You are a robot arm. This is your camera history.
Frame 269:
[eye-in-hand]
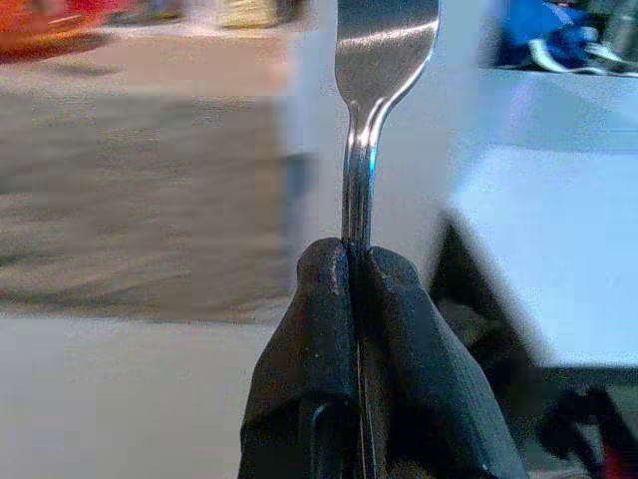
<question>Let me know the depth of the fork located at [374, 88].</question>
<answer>The camera is 0.108 m from the fork located at [374, 88].</answer>
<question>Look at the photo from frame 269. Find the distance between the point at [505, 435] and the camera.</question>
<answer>That's 0.058 m.</answer>
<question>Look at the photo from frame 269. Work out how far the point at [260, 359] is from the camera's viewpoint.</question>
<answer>Looks like 0.068 m.</answer>
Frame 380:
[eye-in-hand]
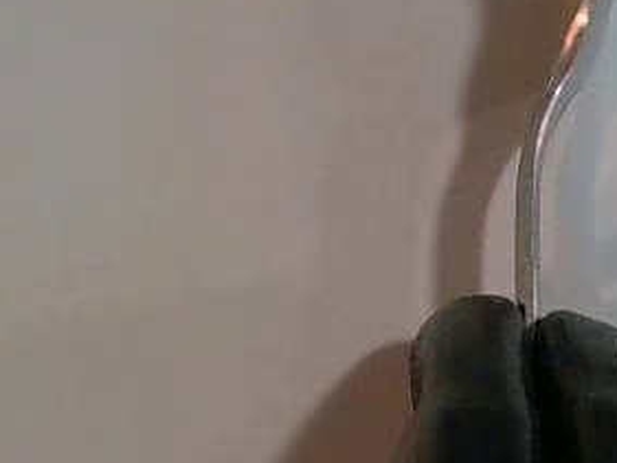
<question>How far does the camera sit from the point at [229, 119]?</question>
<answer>About 0.137 m.</answer>
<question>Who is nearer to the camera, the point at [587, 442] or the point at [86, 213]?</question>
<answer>The point at [587, 442] is closest.</answer>
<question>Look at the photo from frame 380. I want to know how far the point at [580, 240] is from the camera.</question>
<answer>Depth: 0.117 m.</answer>
